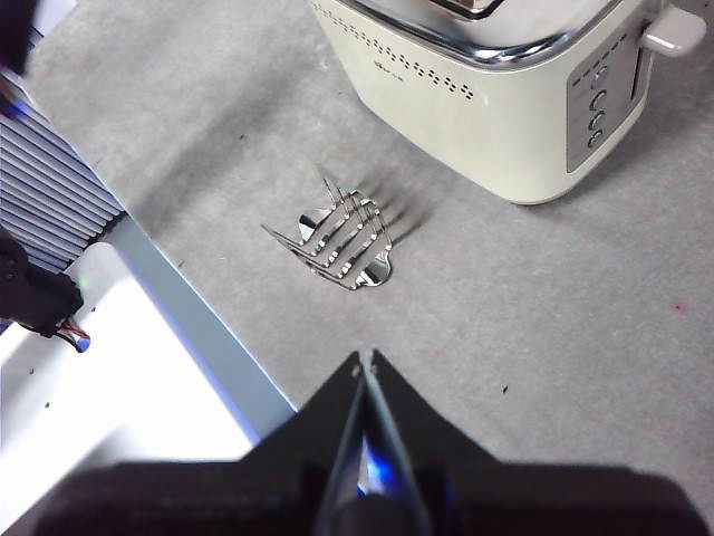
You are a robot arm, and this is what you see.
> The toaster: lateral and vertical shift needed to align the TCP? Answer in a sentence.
Adjust 8.6 centimetres right and 6.1 centimetres up.
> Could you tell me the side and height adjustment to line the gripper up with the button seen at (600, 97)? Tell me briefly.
Approximately 14.7 centimetres right and 5.6 centimetres up.
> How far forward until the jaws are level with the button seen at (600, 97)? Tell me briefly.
23.1 centimetres.
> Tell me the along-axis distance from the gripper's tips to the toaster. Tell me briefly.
Approx. 19.6 centimetres.
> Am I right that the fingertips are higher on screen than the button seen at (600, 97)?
No.
